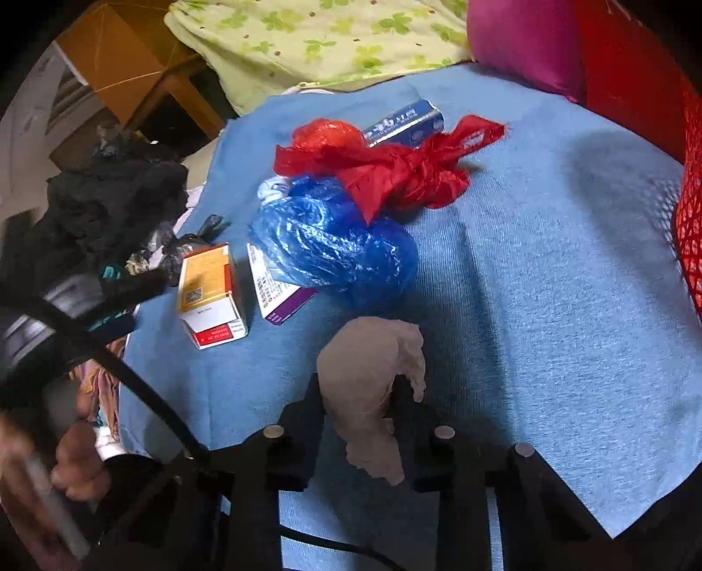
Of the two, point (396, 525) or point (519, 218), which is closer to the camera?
point (396, 525)

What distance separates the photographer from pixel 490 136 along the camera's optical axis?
0.429ft

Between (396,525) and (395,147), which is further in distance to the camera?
(395,147)

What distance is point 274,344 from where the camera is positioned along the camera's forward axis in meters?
0.180

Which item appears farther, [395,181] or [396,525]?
[395,181]

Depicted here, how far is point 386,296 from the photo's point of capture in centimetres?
14.8

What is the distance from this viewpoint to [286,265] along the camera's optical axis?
0.461ft

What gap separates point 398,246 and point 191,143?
1.104 meters

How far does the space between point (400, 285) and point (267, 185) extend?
0.172 meters

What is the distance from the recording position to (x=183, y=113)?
63.9 cm

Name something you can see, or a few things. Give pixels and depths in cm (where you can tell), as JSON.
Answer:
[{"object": "blue plastic bag", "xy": [338, 242], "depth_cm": 13.2}, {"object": "blue towel", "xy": [549, 286], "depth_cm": 11.3}, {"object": "crumpled tissue wad", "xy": [373, 374], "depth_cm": 10.5}, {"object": "red plastic bag", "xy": [395, 167], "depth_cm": 13.5}, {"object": "red mesh basket", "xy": [691, 229]}, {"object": "orange medicine box", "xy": [211, 294], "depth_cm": 17.8}]

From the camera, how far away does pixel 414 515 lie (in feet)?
0.310

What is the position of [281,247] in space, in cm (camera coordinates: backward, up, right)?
(-13.8, 3.3, -4.0)

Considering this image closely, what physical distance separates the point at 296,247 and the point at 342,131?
104 millimetres

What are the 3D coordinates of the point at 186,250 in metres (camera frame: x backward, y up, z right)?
(-0.271, 0.070, -0.203)

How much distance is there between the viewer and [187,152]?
79.5cm

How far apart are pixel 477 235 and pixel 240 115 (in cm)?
112.8

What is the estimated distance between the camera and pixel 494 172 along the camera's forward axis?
6.53 inches
